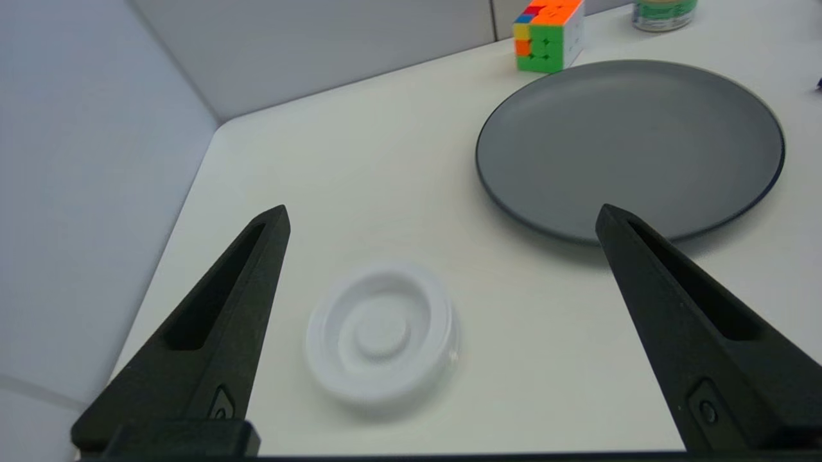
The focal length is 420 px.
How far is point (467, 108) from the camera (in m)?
0.457
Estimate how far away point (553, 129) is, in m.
0.385
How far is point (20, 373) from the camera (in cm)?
29.5
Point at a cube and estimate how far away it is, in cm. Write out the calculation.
Pixel: (549, 21)
Endpoints: (513, 36), (582, 36)
Apparent size = 582 - 513 = 69 px
Real size ≈ 7.5 cm
Distance from the camera = focal length * real size / apparent size = 420 * 7.5 / 69 = 45.7 cm
